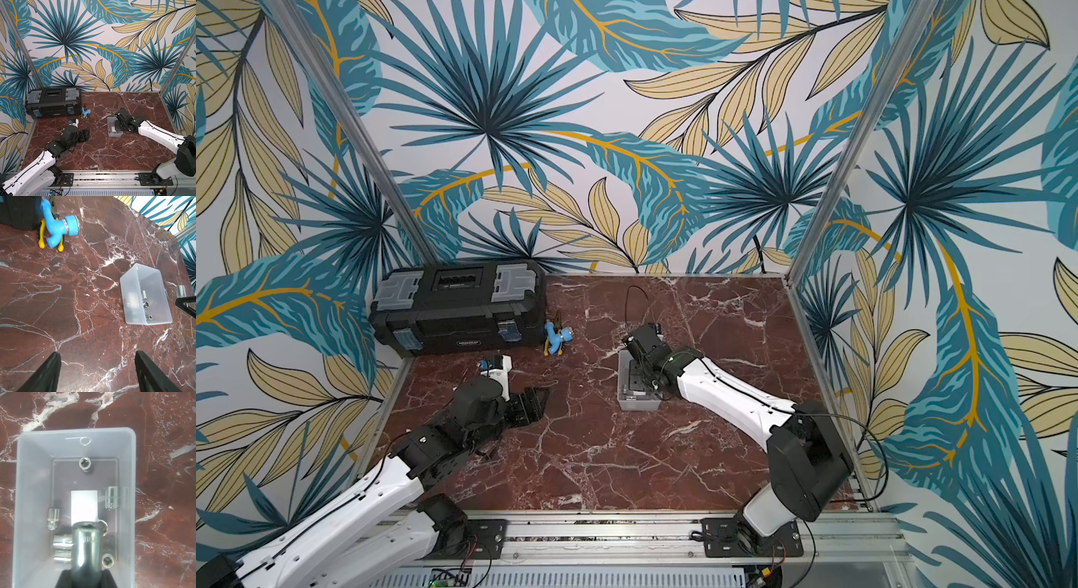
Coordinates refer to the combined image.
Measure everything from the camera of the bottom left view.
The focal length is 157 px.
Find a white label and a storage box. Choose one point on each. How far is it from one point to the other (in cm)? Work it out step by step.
White label: pixel (83, 505), depth ≈ 21.0 cm
Storage box: pixel (75, 431), depth ≈ 14.2 cm
Offset across the image ≈ 6.9 cm
Depth offset = 21.0 - 14.2 = 6.8 cm
Total distance = √(offset across the image² + depth offset²) = √(6.9² + 6.8²) = 9.7 cm
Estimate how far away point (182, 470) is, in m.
0.20
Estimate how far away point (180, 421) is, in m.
0.20
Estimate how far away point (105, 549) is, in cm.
20.3
